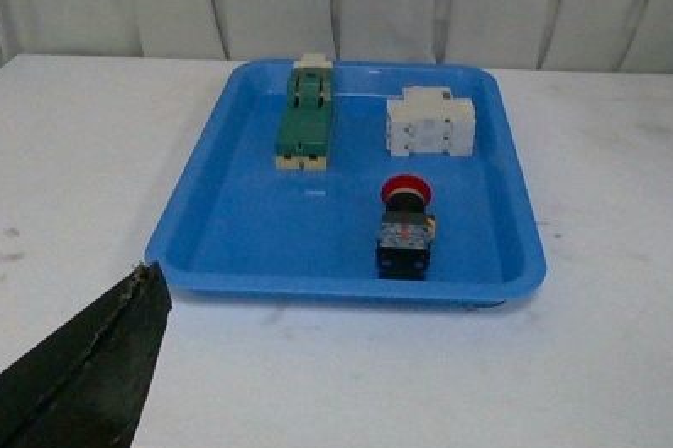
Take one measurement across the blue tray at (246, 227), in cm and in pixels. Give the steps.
Physical span ~ 26.1 cm
Edges: (183, 174), (524, 188)
Apparent span = sqrt((524 - 183)**2 + (188 - 174)**2) = 341 px
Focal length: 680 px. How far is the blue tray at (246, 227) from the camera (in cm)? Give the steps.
Depth = focal length * physical span / apparent span = 680 * 26.1 / 341 = 52.0 cm
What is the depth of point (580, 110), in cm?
68.0
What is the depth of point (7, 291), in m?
0.459
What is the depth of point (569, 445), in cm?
36.5
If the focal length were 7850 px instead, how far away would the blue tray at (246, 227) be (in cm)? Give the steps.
Depth = focal length * physical span / apparent span = 7850 * 26.1 / 341 = 600.8 cm
